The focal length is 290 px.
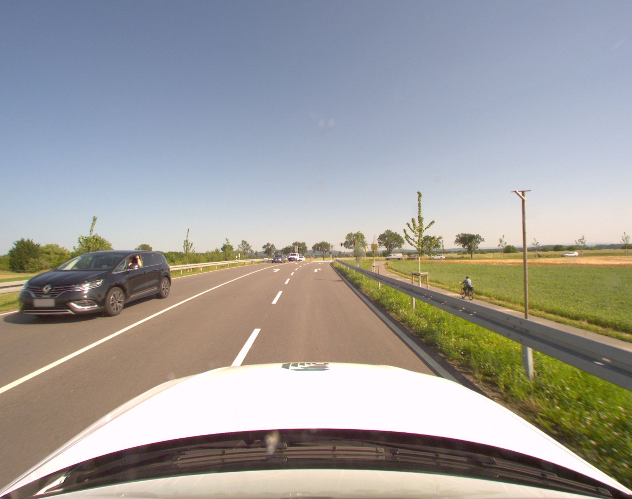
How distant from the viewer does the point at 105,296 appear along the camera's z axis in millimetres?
6971

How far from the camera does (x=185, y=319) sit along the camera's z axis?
6652mm

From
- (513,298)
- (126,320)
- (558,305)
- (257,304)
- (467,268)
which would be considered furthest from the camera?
(467,268)

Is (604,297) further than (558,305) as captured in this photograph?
Yes

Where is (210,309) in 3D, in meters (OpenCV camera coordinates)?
(-2.97, 1.66, 7.91)

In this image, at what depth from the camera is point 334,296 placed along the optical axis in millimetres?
10255

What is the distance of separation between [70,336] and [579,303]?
23995 millimetres

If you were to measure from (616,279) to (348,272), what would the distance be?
92.9 ft

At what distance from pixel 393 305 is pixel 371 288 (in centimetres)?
385

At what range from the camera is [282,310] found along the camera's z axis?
25.5 ft

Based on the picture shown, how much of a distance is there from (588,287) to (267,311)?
93.5 feet

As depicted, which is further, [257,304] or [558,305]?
[558,305]

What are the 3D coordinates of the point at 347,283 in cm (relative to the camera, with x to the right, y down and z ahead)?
(159, 173, 1502)

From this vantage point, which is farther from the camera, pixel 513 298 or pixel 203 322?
pixel 513 298

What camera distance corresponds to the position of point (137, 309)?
25.9 feet

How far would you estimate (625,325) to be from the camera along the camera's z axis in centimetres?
1282

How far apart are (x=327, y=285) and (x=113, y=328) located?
964 cm

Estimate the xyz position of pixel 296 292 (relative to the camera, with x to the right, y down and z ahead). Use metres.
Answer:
(-0.80, 1.68, 11.23)

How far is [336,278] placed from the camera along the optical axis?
17865 mm

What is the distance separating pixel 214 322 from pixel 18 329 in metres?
3.88

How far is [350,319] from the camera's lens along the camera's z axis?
6765mm

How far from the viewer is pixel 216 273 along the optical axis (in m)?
22.2

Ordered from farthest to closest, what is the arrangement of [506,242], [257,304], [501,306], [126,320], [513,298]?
1. [506,242]
2. [513,298]
3. [501,306]
4. [257,304]
5. [126,320]
